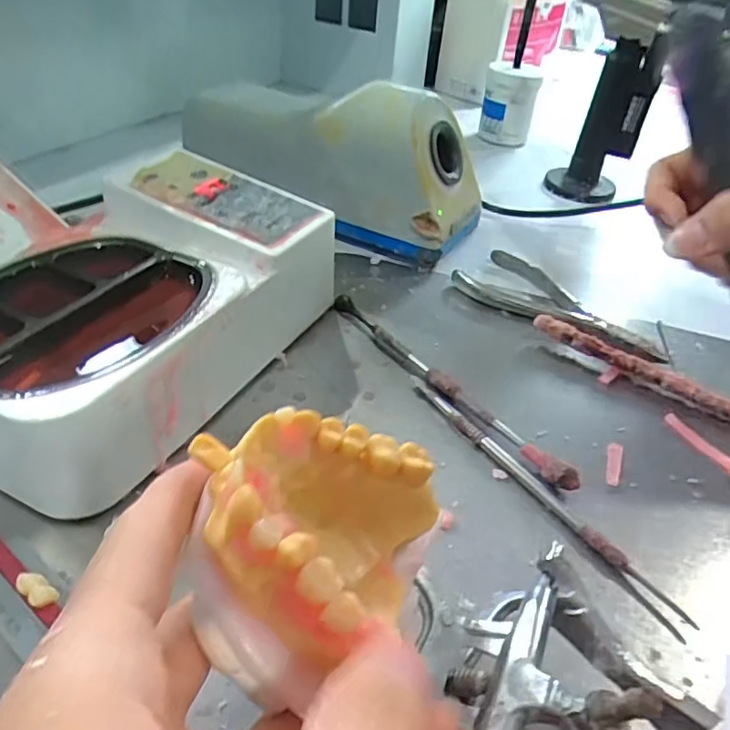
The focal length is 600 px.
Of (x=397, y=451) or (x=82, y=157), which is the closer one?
(x=397, y=451)

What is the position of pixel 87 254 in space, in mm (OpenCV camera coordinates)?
(-131, -52, 282)

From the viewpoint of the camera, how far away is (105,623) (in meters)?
0.102

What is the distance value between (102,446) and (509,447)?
16.7 centimetres

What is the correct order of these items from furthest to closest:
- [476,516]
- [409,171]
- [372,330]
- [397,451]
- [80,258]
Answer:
[409,171], [372,330], [80,258], [476,516], [397,451]

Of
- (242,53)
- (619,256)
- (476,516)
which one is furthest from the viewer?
(242,53)

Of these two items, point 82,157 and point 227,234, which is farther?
point 82,157

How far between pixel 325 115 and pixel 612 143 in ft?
0.868

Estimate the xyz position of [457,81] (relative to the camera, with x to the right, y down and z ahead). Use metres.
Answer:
(0.118, -0.363, 0.766)

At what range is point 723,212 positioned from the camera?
25.8 centimetres

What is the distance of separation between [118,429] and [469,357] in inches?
7.17

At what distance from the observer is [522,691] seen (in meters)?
0.154

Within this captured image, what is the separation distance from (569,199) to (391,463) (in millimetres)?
423

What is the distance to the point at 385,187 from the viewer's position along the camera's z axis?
1.280 ft

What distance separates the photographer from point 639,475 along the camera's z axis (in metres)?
0.265

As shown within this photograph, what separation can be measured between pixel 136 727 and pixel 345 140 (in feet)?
1.183

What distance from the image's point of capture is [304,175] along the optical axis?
0.405 metres

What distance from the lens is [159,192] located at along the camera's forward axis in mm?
301

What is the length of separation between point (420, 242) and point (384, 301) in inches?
2.12

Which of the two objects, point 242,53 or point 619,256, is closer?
point 619,256

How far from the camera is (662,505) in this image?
25.8 centimetres

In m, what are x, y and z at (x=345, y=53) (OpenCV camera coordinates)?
(-0.023, -0.373, 0.716)

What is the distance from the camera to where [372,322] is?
1.118 feet
